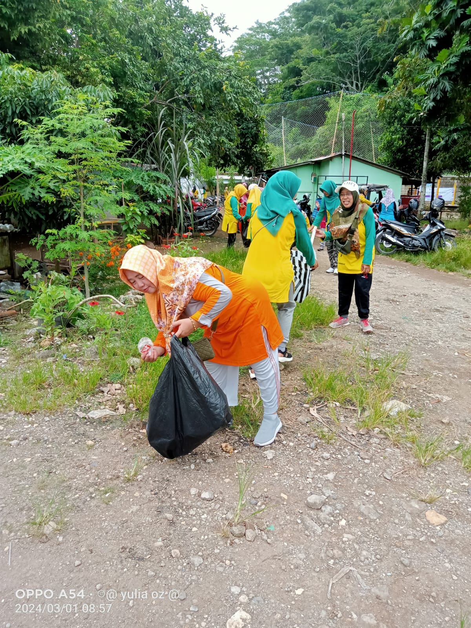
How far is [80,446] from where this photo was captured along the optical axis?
8.55ft

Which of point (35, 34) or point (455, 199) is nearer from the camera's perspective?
point (35, 34)

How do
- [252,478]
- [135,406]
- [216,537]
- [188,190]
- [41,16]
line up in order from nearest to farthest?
[216,537], [252,478], [135,406], [41,16], [188,190]

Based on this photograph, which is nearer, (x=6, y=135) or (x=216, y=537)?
(x=216, y=537)

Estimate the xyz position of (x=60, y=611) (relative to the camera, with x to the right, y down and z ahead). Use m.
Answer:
(-0.67, 1.13, 1.64)

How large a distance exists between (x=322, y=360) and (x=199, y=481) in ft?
5.92

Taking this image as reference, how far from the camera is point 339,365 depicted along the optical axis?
12.0 ft

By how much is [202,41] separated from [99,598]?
12.4 metres

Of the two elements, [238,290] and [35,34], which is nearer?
[238,290]

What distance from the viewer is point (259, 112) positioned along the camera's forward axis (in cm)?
1230

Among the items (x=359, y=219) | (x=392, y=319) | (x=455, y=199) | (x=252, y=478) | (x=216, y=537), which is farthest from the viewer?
(x=455, y=199)

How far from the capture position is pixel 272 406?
258cm

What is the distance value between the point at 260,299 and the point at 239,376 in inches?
51.4

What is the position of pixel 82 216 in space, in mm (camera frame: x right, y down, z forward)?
(-1642, -1044, 4621)

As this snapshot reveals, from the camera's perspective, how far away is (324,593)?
171 centimetres

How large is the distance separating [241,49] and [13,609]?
141 feet

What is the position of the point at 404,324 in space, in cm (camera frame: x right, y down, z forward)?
(193, 11, 491)

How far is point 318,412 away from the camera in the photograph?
9.87 ft

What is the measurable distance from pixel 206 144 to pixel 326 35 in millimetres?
31577

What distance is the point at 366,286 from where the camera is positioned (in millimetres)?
4234

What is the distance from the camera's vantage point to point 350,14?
108ft

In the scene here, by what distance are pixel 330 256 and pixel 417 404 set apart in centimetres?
488

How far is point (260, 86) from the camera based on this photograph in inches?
1420
